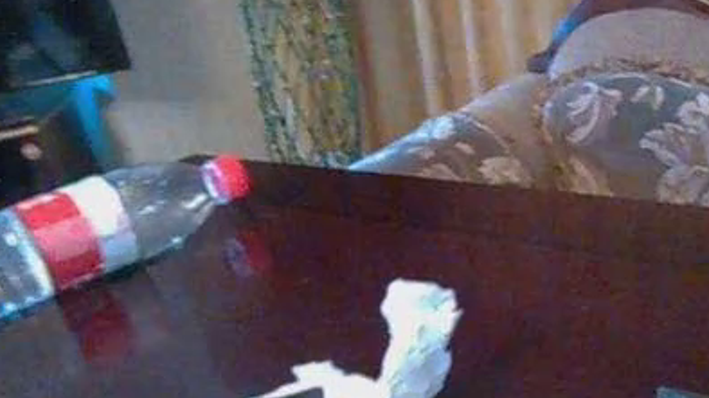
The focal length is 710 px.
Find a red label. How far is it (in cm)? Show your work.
Position in the image: (53, 217)
Edges: (42, 196), (84, 279)
Span in the image = √((84 − 42)² + (279 − 196)²) = 93 px
Actual span ≈ 5.7 cm
Depth = focal length × actual span / span in the image = 710 × 5.7 / 93 = 43.5 cm
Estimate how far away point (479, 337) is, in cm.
34.6
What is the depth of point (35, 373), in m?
0.37
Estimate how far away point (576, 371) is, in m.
0.31
